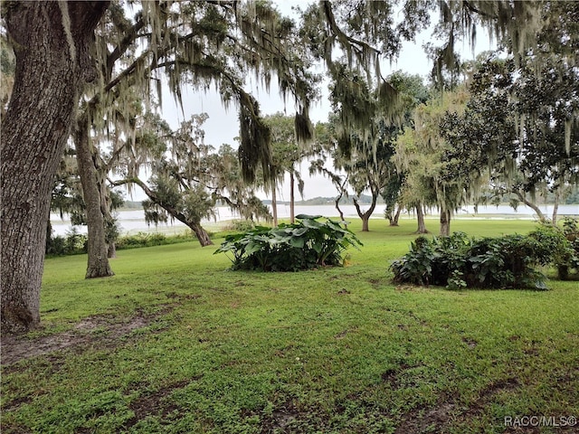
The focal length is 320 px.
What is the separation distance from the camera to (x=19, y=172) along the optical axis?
3006mm

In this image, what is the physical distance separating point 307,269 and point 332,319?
330 centimetres

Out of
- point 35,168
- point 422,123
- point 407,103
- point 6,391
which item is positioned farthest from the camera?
point 422,123

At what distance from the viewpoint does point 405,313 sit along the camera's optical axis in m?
3.48

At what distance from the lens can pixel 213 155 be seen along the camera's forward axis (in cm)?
1611

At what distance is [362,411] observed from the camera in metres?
1.82

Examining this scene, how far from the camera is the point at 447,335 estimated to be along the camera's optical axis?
110 inches

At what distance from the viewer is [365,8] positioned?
436cm

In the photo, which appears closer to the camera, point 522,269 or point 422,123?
point 522,269

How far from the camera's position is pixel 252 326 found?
128 inches

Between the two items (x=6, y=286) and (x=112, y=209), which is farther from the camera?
(x=112, y=209)

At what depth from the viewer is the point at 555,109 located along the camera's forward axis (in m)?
3.40

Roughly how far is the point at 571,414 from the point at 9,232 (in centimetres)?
451

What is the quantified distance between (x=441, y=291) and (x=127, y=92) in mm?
7307

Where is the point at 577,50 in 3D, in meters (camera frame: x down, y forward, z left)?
(-1.61, 3.03, -2.77)

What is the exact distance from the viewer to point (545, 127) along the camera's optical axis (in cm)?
351

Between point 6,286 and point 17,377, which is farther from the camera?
point 6,286

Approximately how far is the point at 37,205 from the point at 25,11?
1875mm

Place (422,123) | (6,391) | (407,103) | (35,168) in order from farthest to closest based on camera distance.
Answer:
1. (422,123)
2. (407,103)
3. (35,168)
4. (6,391)

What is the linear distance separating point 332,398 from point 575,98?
12.2ft

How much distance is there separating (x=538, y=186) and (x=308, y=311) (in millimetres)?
3840

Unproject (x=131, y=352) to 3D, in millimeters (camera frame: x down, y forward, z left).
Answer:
(1164, 2713, 1359)

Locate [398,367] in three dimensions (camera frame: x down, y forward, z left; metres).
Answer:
(1.09, 2.29, -0.79)
